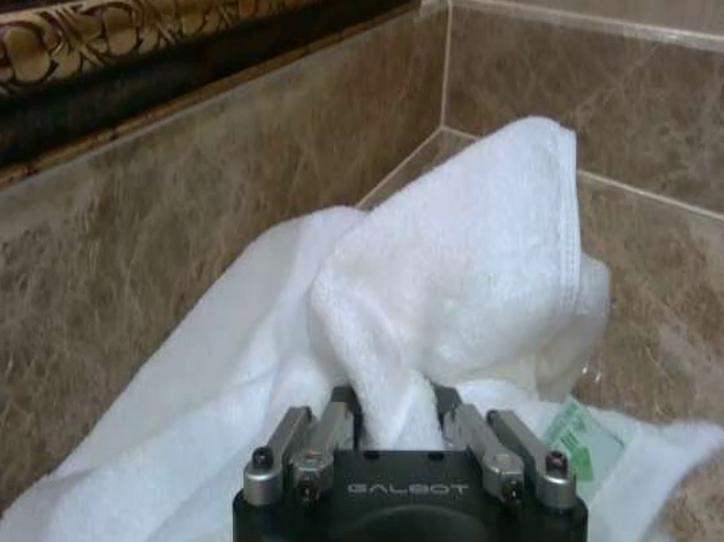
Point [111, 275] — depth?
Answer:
Approximately 23.1 centimetres
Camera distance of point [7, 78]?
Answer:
Approximately 16.8 centimetres
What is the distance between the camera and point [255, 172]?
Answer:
Approximately 30.3 centimetres
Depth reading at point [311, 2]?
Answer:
Approximately 29.6 centimetres
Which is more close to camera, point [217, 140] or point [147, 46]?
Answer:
Point [147, 46]
